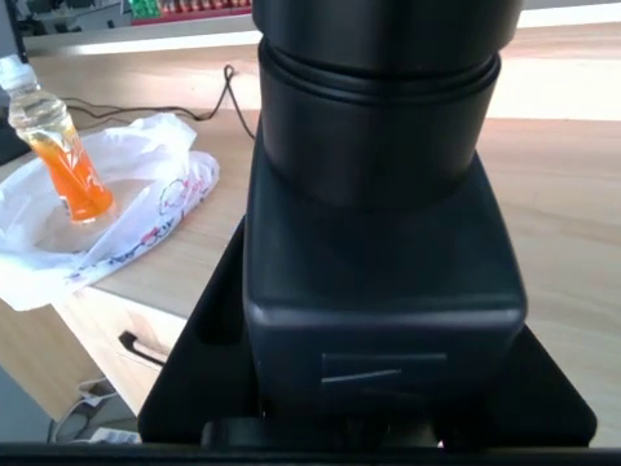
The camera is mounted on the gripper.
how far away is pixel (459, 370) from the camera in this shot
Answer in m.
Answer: Somewhere near 0.067 metres.
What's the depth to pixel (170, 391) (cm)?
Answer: Roughly 7.1 centimetres from the viewpoint.
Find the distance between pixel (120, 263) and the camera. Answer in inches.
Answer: Looks like 18.8 inches.
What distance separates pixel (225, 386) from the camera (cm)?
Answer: It's 7.2 centimetres away.
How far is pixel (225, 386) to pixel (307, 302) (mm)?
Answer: approx 25 millimetres
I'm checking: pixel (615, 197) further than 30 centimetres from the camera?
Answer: Yes
